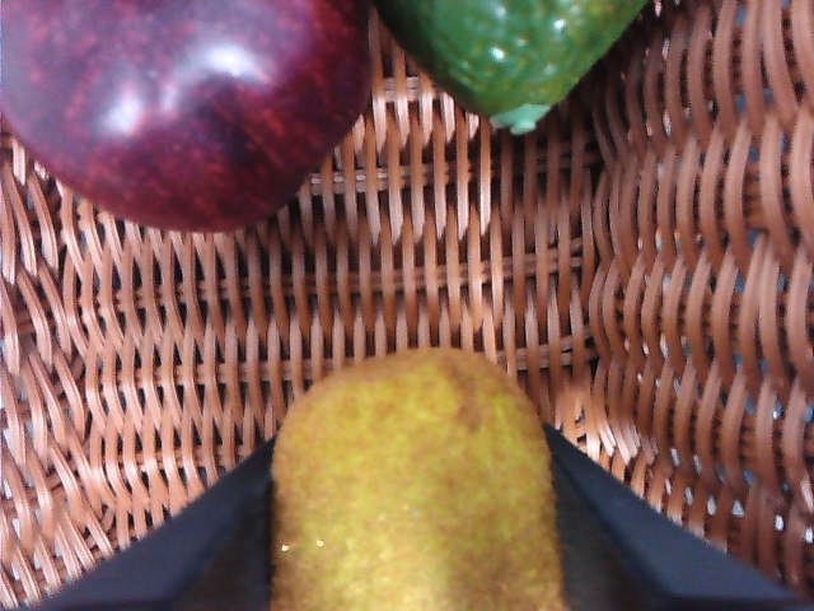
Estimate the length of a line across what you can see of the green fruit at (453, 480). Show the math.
Real span ≈ 4.6 cm
Edge pixels: (274, 480), (551, 480)
Span in pixels = 551 − 274 = 277 px
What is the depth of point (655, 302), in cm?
11.5
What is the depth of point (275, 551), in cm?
9.3
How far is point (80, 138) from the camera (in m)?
0.08
